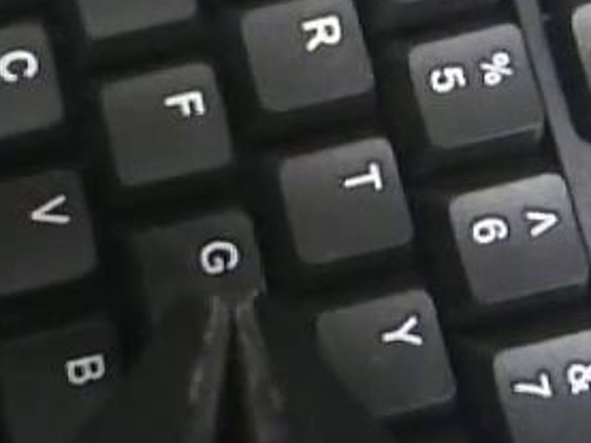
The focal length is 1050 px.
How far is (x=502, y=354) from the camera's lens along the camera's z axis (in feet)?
0.418

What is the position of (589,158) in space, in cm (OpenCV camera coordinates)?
(3.6, -0.8, 13.3)

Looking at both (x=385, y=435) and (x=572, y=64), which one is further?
(x=572, y=64)

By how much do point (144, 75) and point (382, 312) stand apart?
1.59 inches

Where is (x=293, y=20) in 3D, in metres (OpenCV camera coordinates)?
(0.000, -0.025, 0.128)

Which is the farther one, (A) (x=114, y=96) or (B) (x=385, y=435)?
(A) (x=114, y=96)

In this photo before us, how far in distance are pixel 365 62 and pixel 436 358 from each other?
3.6cm

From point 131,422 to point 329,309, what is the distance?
4.3 centimetres

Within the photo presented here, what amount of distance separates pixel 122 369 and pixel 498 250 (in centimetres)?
4.7

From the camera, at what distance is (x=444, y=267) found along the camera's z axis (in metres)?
0.129

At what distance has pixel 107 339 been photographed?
125mm

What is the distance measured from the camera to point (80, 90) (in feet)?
0.418

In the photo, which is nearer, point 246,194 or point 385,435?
point 385,435

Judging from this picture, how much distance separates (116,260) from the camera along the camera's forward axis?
12.6 centimetres

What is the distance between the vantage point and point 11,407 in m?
0.124

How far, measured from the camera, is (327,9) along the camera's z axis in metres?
0.129

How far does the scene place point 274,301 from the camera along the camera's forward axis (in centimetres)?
11.6

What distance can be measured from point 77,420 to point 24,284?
1.7cm

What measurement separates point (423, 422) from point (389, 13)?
0.050m

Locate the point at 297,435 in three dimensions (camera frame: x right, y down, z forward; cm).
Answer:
(0.0, 1.7, 8.5)

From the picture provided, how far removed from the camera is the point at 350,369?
0.126 meters
